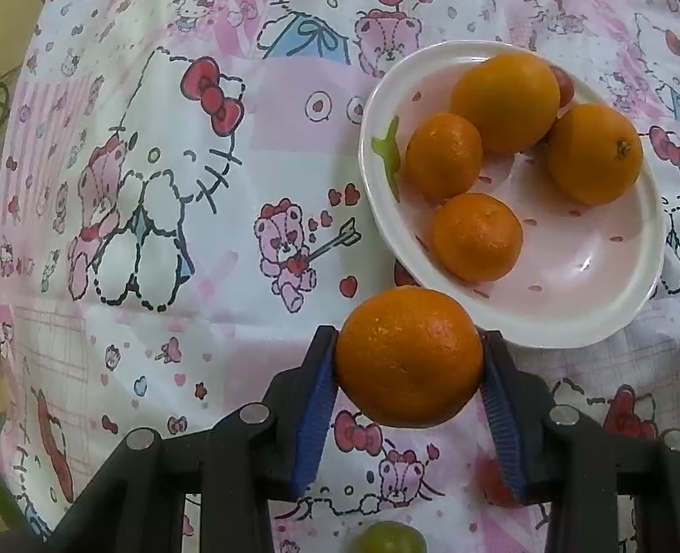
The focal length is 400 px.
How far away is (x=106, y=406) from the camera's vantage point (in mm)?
150

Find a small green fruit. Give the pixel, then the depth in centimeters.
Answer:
(392, 552), 14.0 centimeters

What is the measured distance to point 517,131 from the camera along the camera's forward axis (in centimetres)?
18.2

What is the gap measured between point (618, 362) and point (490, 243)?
0.380 feet

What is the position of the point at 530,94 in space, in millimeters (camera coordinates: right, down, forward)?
(96, -94, 171)

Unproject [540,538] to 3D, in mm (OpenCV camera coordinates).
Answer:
(97, 143, 155)

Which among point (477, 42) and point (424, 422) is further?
point (477, 42)

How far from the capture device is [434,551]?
6.18 inches

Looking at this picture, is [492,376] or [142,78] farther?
[142,78]

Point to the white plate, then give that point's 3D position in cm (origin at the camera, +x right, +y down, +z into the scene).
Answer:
(629, 306), at (15.3, 2.0, 17.0)

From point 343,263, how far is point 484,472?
128 millimetres

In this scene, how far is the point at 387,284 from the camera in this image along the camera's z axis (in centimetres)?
19.1

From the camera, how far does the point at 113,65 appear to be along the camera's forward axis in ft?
0.632

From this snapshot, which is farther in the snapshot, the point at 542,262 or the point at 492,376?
the point at 542,262

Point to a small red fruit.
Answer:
[563,85]

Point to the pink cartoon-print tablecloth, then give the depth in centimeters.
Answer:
(162,187), 16.6 centimeters

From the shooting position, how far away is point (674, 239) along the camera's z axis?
7.86 inches

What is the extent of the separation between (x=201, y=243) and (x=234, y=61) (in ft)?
0.362

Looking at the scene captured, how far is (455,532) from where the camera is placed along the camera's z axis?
16.1cm

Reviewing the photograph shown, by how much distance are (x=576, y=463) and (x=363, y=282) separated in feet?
0.460

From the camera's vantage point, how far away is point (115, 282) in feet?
0.528

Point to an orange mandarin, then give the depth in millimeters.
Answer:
(406, 342), 100 millimeters
